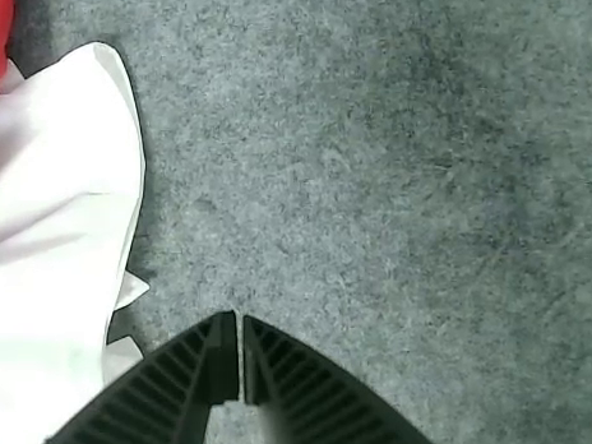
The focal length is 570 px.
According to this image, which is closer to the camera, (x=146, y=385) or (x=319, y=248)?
(x=146, y=385)

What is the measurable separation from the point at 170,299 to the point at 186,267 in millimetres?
17

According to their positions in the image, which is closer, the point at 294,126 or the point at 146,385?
the point at 146,385

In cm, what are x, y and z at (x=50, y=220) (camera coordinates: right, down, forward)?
(-10.9, -0.1, 25.1)

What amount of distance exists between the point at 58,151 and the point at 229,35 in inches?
3.77

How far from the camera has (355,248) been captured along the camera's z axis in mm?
264

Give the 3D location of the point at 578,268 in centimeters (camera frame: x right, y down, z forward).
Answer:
(12.3, 2.0, 25.8)

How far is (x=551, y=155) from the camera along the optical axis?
257 mm

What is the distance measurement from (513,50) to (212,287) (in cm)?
17.1

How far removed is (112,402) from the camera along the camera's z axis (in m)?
0.097

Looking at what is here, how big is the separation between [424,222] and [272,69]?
0.098 metres

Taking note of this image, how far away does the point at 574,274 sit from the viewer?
259 mm

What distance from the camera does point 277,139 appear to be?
265 millimetres

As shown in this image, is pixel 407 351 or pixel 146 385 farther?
pixel 407 351

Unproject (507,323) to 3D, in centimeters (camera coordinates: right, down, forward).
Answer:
(9.4, 4.5, 26.1)

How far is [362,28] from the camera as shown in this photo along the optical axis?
261mm

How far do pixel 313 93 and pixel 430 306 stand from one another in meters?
0.110

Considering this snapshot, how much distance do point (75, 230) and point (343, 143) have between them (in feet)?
0.407

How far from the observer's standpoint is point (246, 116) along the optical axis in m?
0.266

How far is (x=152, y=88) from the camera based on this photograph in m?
0.268

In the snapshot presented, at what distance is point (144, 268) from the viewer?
271 millimetres
